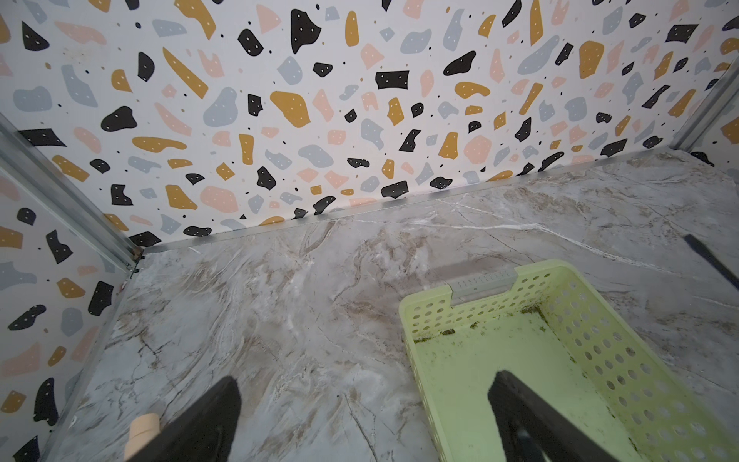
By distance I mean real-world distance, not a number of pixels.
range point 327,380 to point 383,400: 7 centimetres
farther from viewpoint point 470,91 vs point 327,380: Point 470,91
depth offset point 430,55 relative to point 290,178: -9 centimetres
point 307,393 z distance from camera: 31 centimetres
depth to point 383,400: 30 centimetres
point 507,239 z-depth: 43 centimetres
